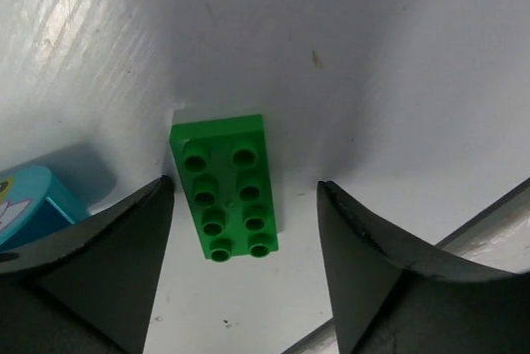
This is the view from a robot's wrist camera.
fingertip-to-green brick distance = 11 mm
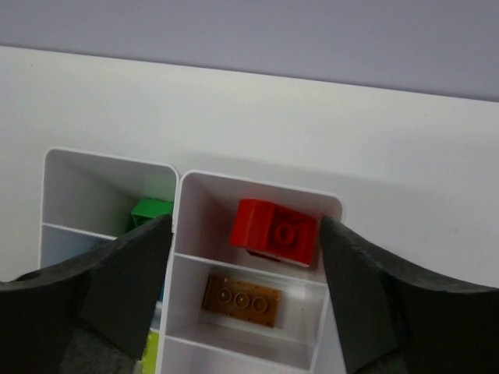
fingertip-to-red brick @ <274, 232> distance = 64 mm
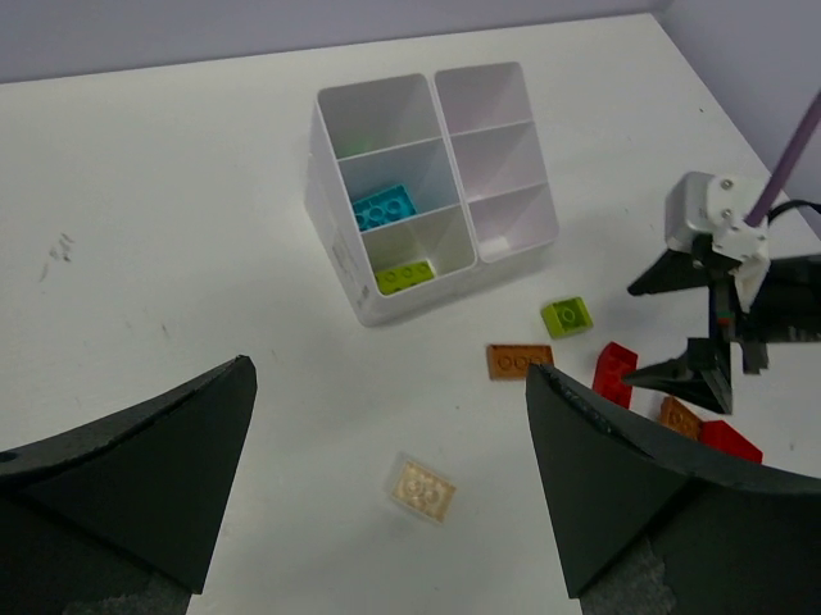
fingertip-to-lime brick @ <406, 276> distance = 303 mm
